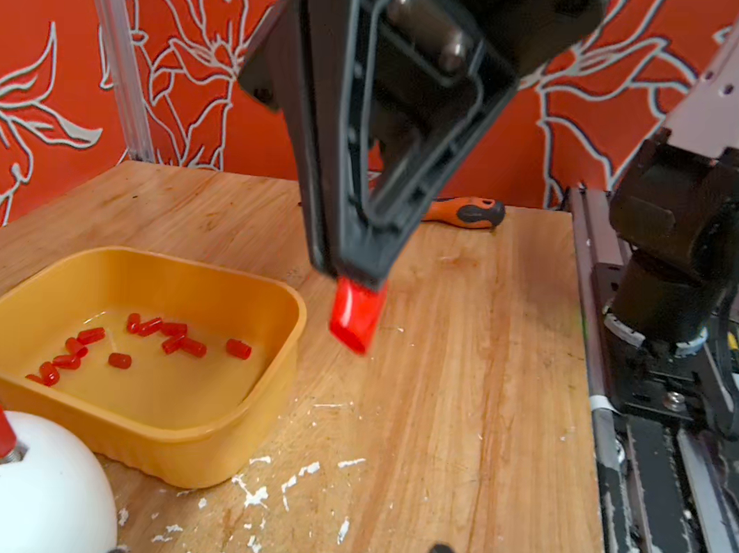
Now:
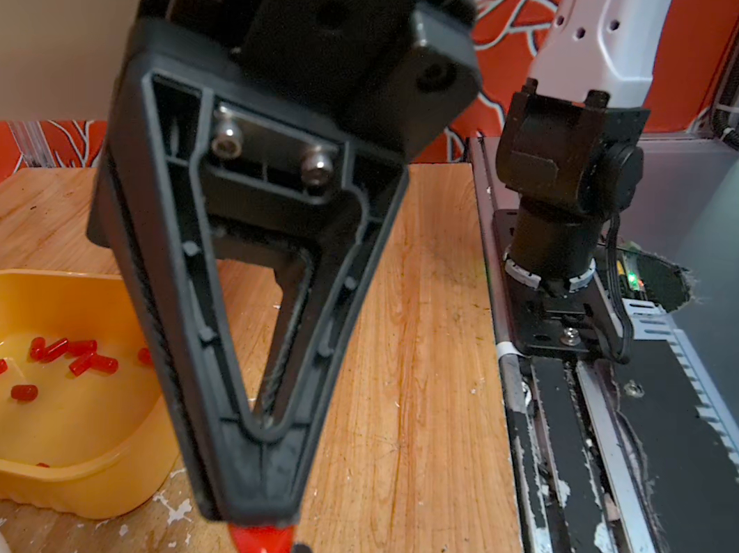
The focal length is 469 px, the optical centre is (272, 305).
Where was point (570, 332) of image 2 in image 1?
[675, 396]
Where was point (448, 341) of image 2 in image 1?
[537, 384]
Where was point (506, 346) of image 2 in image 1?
[599, 400]
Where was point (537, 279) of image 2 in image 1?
[640, 338]
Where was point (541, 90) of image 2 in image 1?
[673, 141]
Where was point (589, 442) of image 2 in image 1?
[688, 514]
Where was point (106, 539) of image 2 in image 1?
[185, 508]
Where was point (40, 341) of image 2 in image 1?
[136, 316]
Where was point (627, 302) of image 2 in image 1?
out of view
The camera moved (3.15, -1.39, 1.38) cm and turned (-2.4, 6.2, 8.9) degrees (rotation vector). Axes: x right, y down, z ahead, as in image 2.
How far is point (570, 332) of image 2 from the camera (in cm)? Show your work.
In image 1: (675, 396)
Lens distortion: small
Corrected for the turn = (675, 396) rotated by (2.4, -6.2, -8.9) degrees = (599, 315)
Shift in x = 599 - 570 = 29 px
Pixels from centre = 599 - 272 = 327 px
Depth = (focal length * move right - pixels from centre * move ahead) / shift = (469 * 3.15 - 327 * 1.38) / 29 = (1477.35 - 451.26) / 29 = 1026.09 / 29 = 35.4 cm
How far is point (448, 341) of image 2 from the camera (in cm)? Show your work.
In image 1: (537, 384)
Lens distortion: small
Corrected for the turn = (537, 384) rotated by (2.4, -6.2, -8.9) degrees = (480, 325)
Shift in x = 480 - 448 = 32 px
Pixels from centre = 480 - 272 = 208 px
Depth = (focal length * move right - pixels from centre * move ahead) / shift = (469 * 3.15 - 208 * 1.38) / 32 = (1477.35 - 287.04) / 32 = 1190.31 / 32 = 37.2 cm
